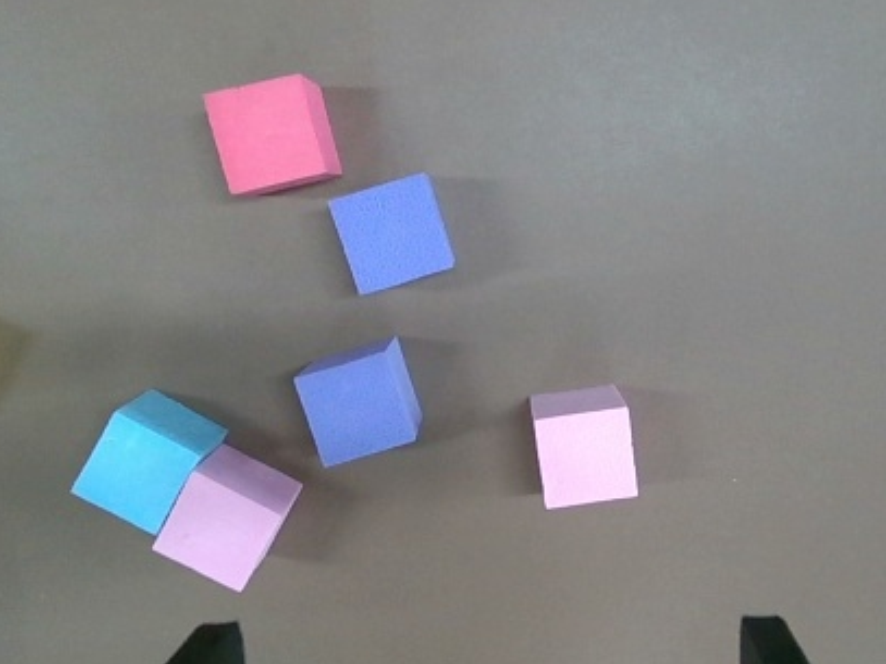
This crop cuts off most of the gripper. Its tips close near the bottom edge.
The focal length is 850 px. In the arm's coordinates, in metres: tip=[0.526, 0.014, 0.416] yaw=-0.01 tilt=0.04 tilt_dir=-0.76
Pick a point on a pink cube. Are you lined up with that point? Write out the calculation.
Pink cube: at (271, 127)
Where the gripper would land: (508, 325)
Gap right in the image ≈ -0.137 m
Gap up in the image ≈ 0.131 m
Image right, in the arm's axes = (cos(yaw), sin(yaw)) = (cos(-0.01), sin(-0.01)) = (1.000, -0.010)
Image up, in the arm's axes = (-sin(yaw), cos(yaw)) = (0.010, 1.000)
Move = gap right * image right + gap up * image up = -0.137 * (1.000, -0.010) + 0.131 * (0.010, 1.000) = (-0.136, 0.132) m
Target = tip + move = (0.526, 0.014) + (-0.136, 0.132) = (0.390, 0.146) m
Length of the move = sqrt((-0.136)^2 + 0.132^2) = 0.190 m
Lined up (within 0.02 m)? 0.190 >= 0.02, so no
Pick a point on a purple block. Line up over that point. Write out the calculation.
Purple block: at (580, 423)
Where the gripper would land: (508, 325)
Gap right in the image ≈ 0.044 m
Gap up in the image ≈ -0.055 m
Image right, in the arm's axes = (cos(yaw), sin(yaw)) = (cos(-0.01), sin(-0.01)) = (1.000, -0.010)
Image up, in the arm's axes = (-sin(yaw), cos(yaw)) = (0.010, 1.000)
Move = gap right * image right + gap up * image up = 0.044 * (1.000, -0.010) + (-0.055) * (0.010, 1.000) = (0.043, -0.055) m
Target = tip + move = (0.526, 0.014) + (0.043, -0.055) = (0.569, -0.041) m
Length of the move = sqrt(0.043^2 + (-0.055)^2) = 0.070 m
Lined up to begin with (within 0.02 m)? 0.070 >= 0.02, so no
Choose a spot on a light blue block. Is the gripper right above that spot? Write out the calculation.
Light blue block: at (144, 456)
Where the gripper would land: (508, 325)
Gap right in the image ≈ -0.229 m
Gap up in the image ≈ -0.068 m
Image right, in the arm's axes = (cos(yaw), sin(yaw)) = (cos(-0.01), sin(-0.01)) = (1.000, -0.010)
Image up, in the arm's axes = (-sin(yaw), cos(yaw)) = (0.010, 1.000)
Move = gap right * image right + gap up * image up = -0.229 * (1.000, -0.010) + (-0.068) * (0.010, 1.000) = (-0.230, -0.066) m
Target = tip + move = (0.526, 0.014) + (-0.230, -0.066) = (0.296, -0.052) m
Length of the move = sqrt((-0.230)^2 + (-0.066)^2) = 0.239 m
Lined up (within 0.02 m)? 0.239 >= 0.02, so no
